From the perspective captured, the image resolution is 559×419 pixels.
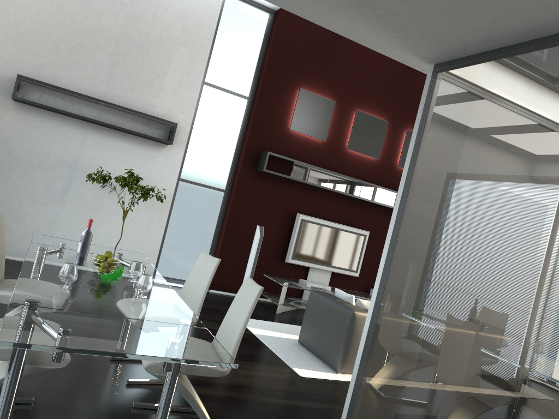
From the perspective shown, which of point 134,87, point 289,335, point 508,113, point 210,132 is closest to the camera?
point 508,113

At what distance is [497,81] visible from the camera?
113 inches

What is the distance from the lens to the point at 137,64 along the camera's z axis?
6.66 metres

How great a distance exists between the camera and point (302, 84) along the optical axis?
25.3 feet

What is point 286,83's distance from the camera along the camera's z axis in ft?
24.9

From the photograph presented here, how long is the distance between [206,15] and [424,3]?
5.05 m

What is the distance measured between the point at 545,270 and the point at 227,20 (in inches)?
247

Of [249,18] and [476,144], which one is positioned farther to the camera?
[249,18]

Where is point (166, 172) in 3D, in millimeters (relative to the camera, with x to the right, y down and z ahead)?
(-1623, -538, 6969)

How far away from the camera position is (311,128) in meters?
7.80

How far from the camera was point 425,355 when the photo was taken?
9.42 feet

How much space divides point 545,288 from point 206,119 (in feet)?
19.2

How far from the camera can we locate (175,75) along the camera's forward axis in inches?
271

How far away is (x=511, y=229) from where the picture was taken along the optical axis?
2541 mm

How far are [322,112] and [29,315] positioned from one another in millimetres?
6390

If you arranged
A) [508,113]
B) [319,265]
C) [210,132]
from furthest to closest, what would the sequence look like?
[319,265] > [210,132] > [508,113]

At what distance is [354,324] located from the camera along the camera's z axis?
4.82 metres

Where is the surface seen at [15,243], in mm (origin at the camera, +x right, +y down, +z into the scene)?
(-3419, 434, 6259)

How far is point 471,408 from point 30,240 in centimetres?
575

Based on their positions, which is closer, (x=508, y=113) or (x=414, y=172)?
(x=508, y=113)

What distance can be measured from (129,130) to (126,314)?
445 centimetres

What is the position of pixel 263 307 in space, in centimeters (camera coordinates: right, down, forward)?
(-23, 147, 720)

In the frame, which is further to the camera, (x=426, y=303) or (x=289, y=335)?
(x=289, y=335)
